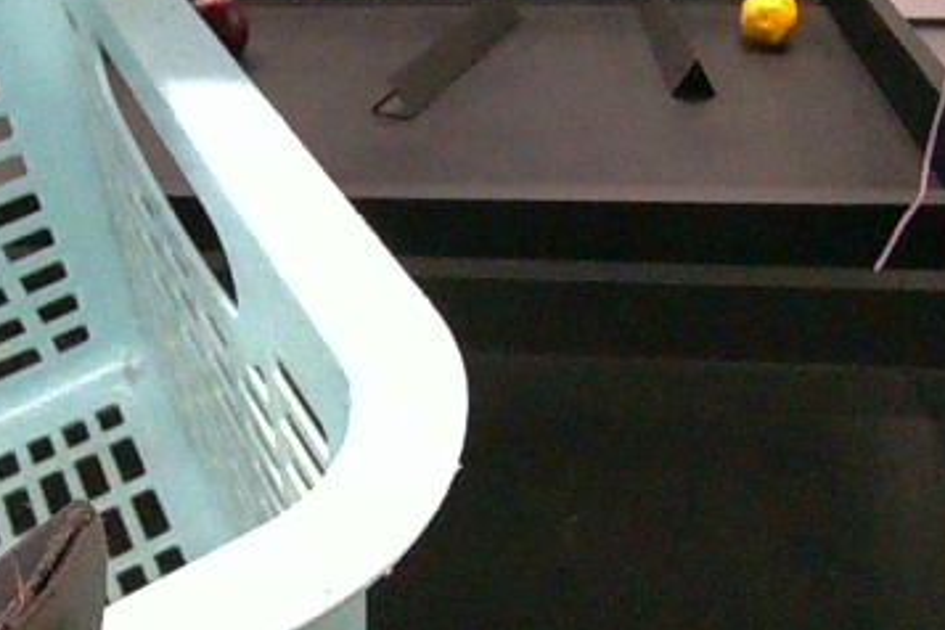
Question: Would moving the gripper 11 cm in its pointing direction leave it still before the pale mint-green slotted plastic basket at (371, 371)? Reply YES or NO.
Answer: NO

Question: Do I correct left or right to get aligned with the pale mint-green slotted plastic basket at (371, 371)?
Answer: left

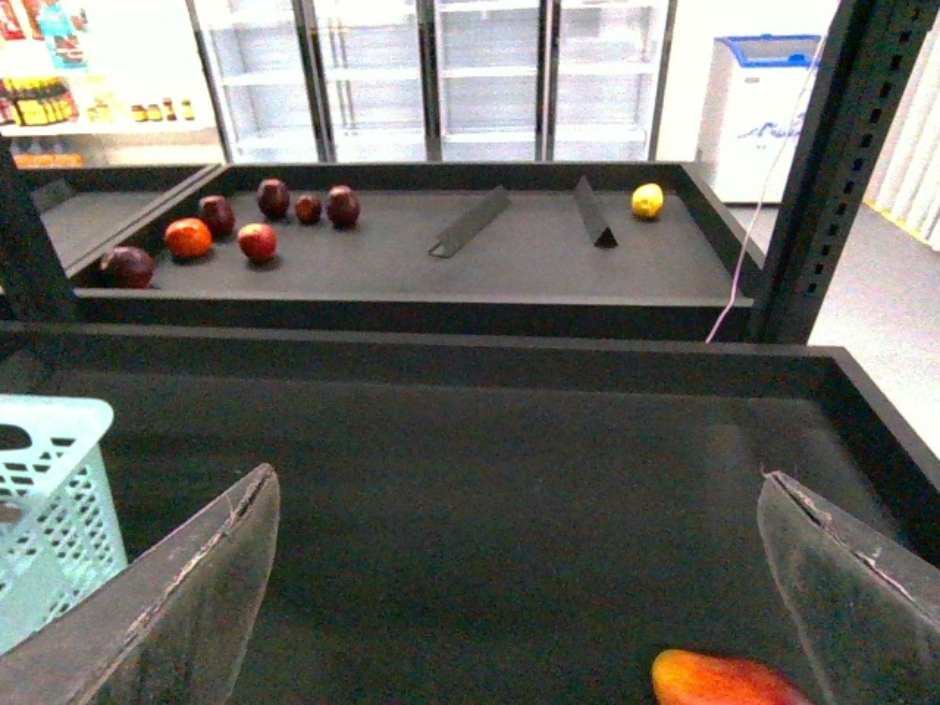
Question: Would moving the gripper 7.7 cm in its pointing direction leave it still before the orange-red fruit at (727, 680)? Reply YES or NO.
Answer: YES

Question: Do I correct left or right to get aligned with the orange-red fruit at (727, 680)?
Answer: right

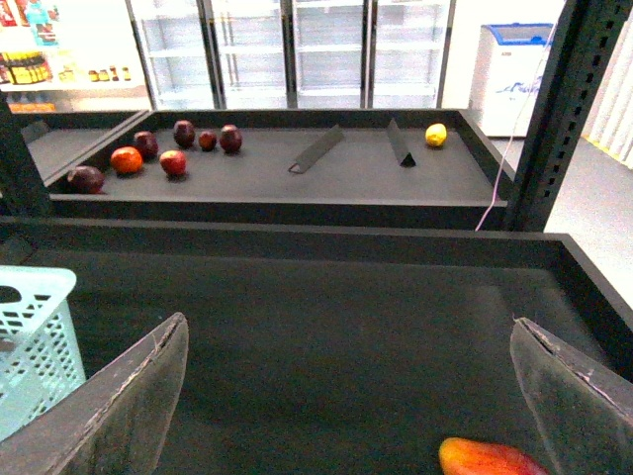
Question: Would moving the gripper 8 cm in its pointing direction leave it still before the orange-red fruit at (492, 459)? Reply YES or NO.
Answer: YES

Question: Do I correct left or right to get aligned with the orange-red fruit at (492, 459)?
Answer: right

